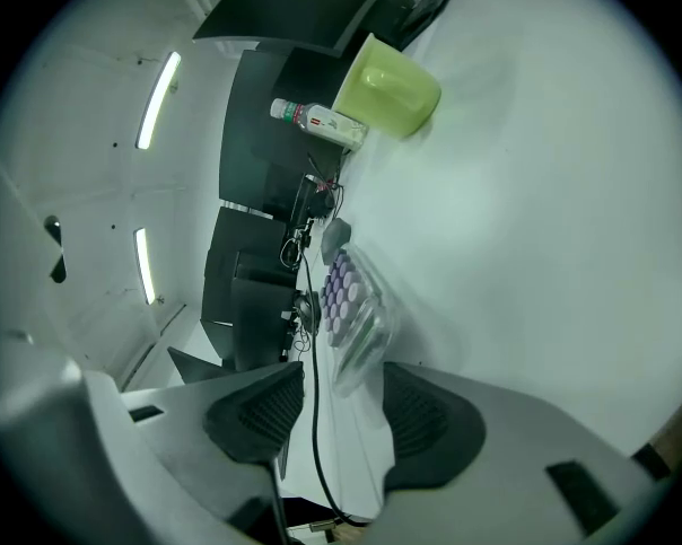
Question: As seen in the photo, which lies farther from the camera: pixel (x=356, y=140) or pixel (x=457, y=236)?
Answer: That's pixel (x=356, y=140).

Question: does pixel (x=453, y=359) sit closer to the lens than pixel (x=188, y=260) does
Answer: Yes.

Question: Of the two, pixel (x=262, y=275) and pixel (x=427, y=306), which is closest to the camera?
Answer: pixel (x=427, y=306)

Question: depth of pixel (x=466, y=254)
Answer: It's roughly 8.5 centimeters from the lens.

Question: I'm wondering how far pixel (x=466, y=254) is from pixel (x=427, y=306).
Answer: Close to 4.1 centimeters.

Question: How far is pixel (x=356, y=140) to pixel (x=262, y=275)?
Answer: Straight line: 50.8 centimeters.

